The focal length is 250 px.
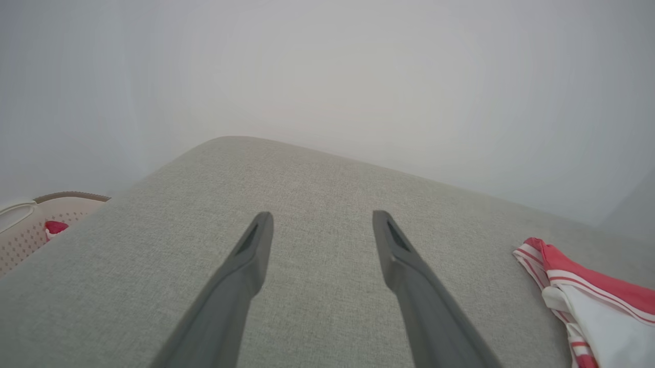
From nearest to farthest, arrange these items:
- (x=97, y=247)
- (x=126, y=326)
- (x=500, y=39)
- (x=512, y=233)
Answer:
1. (x=126, y=326)
2. (x=97, y=247)
3. (x=512, y=233)
4. (x=500, y=39)

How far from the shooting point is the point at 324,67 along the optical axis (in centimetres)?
57.1

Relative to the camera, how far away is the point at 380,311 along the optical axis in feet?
0.711

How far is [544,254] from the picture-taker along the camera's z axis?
26.9 cm

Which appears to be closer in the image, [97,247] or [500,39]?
[97,247]

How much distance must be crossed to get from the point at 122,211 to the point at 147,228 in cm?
5.0

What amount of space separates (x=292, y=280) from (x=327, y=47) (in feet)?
1.707

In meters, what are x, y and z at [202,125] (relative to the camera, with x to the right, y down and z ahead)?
(-0.344, -0.197, 0.693)

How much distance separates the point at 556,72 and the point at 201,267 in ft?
2.407

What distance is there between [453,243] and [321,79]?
0.465 meters

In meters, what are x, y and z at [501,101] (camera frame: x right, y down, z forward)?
(0.393, -0.212, 0.548)

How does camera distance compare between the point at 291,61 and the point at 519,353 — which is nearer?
the point at 519,353

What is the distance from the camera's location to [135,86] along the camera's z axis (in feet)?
2.190

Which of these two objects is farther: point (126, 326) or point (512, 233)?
point (512, 233)

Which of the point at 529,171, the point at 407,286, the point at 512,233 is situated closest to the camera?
the point at 407,286

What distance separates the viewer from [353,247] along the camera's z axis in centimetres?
27.0

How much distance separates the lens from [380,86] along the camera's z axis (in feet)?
1.880

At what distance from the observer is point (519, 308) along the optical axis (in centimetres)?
24.1

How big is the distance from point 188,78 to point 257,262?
2.360 feet

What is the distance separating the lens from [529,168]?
61.1cm

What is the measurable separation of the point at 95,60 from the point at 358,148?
67.2cm

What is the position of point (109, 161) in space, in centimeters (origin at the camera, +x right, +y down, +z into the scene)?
(-62.2, -10.1, 70.0)

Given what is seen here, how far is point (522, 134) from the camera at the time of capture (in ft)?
1.885
